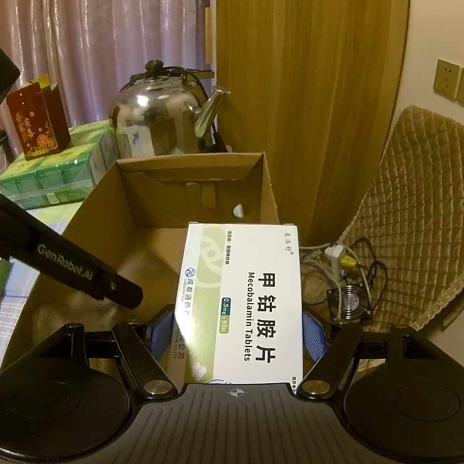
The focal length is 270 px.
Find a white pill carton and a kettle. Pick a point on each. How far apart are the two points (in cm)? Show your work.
White pill carton: pixel (241, 298), depth ≈ 13.0 cm
Kettle: pixel (161, 117), depth ≈ 46.3 cm
Difference in the image plane ≈ 30.5 cm
Depth difference = 46.3 - 13.0 = 33.3 cm
Total distance = √(difference in the image plane² + depth difference²) = √(30.5² + 33.3²) = 45.2 cm
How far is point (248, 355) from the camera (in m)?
0.11
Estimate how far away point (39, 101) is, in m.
0.37
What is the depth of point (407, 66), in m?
0.49
